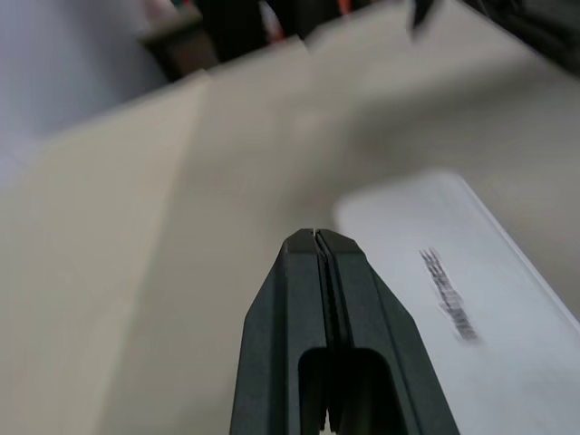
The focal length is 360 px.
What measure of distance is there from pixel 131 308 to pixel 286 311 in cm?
25.3

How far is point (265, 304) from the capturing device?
68 millimetres

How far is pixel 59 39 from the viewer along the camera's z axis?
84.3 cm

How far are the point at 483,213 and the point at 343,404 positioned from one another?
0.590ft

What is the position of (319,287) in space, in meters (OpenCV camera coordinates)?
(0.006, 0.013, 0.067)

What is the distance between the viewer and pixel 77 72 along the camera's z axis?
0.860 meters

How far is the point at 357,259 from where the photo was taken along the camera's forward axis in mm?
73

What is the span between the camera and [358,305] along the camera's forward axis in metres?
0.064

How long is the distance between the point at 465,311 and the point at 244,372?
136mm

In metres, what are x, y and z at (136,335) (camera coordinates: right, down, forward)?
(-0.109, 0.083, 0.253)

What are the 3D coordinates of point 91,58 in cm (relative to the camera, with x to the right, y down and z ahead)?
(-49.9, -40.5, 88.6)

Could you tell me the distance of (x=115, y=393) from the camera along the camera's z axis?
0.725 ft

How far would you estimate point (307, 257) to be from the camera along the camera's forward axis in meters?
0.073

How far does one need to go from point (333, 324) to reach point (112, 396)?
0.216 metres

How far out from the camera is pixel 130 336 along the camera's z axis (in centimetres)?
25.5

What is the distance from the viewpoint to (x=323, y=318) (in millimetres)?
62

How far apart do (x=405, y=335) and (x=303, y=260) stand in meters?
0.024
